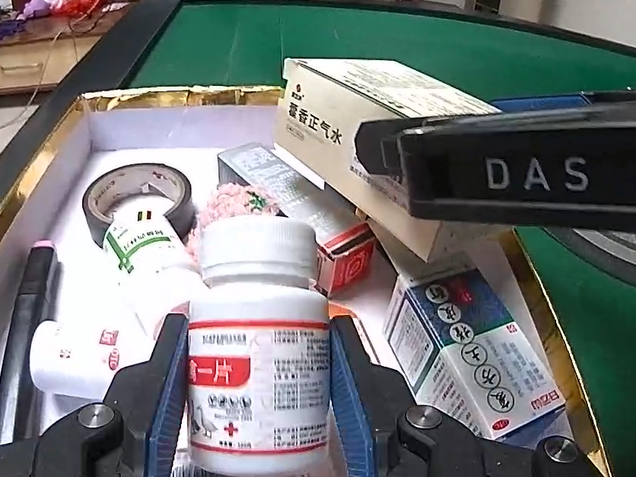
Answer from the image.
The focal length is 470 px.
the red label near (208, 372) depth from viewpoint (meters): 0.099
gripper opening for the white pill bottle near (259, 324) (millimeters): 31
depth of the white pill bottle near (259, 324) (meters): 0.098
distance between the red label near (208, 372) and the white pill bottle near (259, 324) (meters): 0.016
